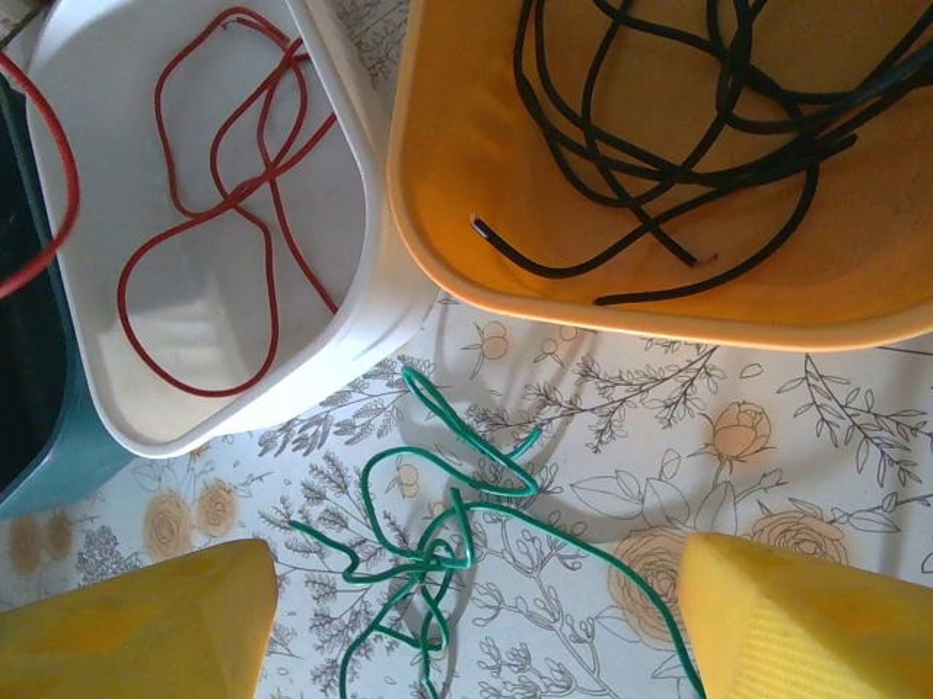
I want to know the distance between the gripper fingertips and the white plastic tray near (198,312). [inches] 10 inches
Along the approach direction, how far is the teal bin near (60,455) past the fingertips in inches? 6 inches
Relative to the hand, does the teal bin fall on the left or right? Left
